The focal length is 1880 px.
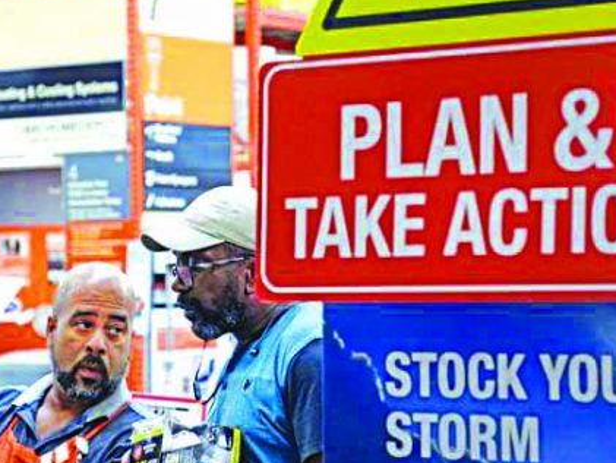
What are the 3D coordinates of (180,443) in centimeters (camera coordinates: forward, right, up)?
(278, -19, -31)

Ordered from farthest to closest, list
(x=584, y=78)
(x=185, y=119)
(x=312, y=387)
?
(x=185, y=119) > (x=312, y=387) > (x=584, y=78)

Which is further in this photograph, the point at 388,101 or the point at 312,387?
the point at 312,387

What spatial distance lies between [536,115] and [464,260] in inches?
6.7

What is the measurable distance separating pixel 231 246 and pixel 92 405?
1.57 feet

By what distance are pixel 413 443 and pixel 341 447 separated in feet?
0.31

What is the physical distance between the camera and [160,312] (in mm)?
9813

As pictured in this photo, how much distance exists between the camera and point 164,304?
9.81 meters

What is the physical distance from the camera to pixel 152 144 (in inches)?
388

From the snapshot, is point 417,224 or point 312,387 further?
point 312,387

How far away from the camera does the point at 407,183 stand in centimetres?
204

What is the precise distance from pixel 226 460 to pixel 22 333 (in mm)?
8333

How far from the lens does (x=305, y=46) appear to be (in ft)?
7.03

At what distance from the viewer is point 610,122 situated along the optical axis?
192cm

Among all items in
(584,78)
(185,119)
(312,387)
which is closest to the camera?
(584,78)

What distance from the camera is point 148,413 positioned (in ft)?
13.3

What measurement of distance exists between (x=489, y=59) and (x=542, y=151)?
0.41 ft

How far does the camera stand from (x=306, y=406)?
3.50 meters

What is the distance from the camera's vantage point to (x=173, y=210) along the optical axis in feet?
32.8

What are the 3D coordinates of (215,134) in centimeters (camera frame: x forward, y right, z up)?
(1026, -50, 53)

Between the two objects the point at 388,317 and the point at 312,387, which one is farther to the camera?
the point at 312,387

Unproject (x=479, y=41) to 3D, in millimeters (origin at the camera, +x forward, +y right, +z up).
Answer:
(2031, 185, 205)

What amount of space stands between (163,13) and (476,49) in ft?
26.5
